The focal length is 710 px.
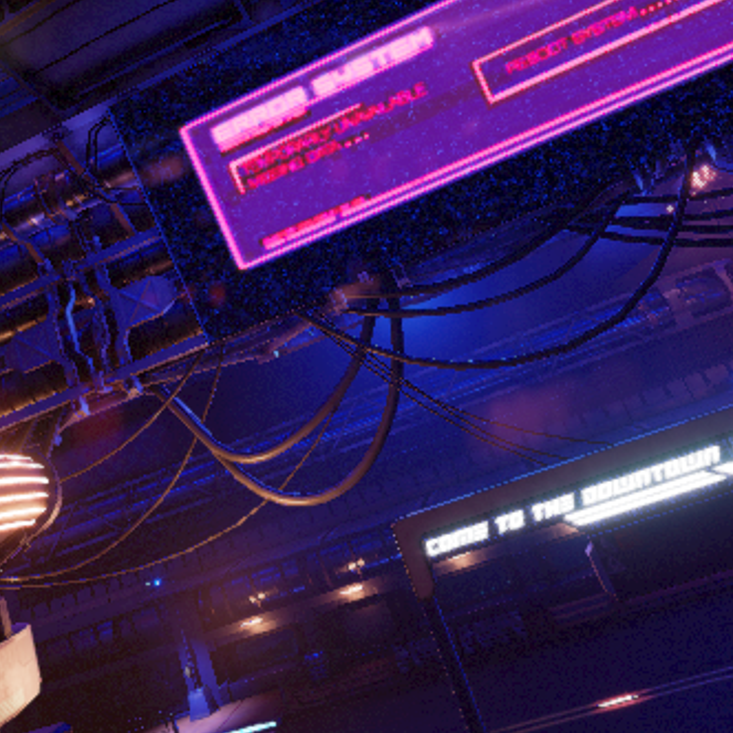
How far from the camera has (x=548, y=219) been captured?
1247 cm

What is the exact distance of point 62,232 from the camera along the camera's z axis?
1336 centimetres

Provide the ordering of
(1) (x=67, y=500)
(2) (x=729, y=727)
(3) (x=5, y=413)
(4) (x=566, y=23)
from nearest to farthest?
1. (4) (x=566, y=23)
2. (3) (x=5, y=413)
3. (2) (x=729, y=727)
4. (1) (x=67, y=500)

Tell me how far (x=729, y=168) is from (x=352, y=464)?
80.8 ft

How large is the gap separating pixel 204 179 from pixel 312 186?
1.81 m

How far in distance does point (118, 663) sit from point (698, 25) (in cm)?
3573

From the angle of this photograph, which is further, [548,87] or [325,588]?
[325,588]

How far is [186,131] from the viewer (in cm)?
1092

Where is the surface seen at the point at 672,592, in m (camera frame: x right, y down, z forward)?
(10.76, 7.76, 29.39)

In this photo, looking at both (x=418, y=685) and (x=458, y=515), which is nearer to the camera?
(x=458, y=515)

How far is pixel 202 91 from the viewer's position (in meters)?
10.8

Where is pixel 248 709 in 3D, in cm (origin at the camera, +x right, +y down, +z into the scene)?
(-535, 1422, 3279)

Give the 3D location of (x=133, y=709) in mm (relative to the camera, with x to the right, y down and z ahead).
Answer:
(-11450, 16042, 36072)

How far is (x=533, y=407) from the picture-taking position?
108 ft

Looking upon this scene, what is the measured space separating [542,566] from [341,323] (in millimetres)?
22629

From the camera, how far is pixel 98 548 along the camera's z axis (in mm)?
38227

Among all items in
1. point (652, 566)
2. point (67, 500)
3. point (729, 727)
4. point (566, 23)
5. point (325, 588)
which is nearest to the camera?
point (652, 566)

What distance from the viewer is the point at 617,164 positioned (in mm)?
10859

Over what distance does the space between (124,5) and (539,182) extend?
697 centimetres

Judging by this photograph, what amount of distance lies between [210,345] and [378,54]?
233 inches

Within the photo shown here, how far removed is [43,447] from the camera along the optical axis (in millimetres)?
13275

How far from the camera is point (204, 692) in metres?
34.1

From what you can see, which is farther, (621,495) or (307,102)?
(307,102)
